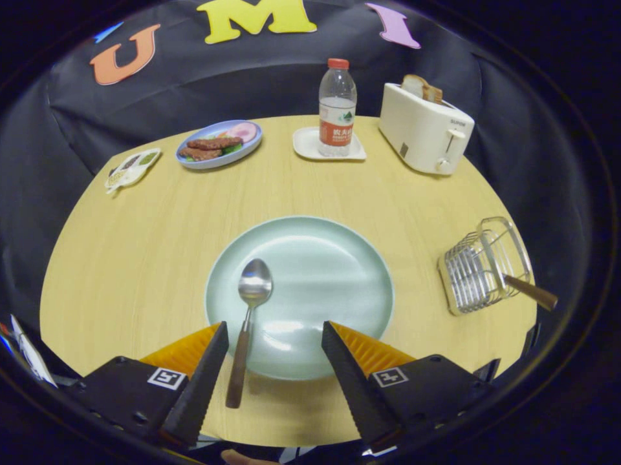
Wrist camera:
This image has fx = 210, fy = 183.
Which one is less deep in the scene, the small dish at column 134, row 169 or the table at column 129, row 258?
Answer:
the table
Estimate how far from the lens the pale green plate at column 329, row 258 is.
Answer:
253 mm
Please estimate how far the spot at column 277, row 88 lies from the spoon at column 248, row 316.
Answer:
703 mm
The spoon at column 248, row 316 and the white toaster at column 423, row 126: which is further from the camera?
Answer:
the white toaster
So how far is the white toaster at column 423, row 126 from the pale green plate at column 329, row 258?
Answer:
305 mm
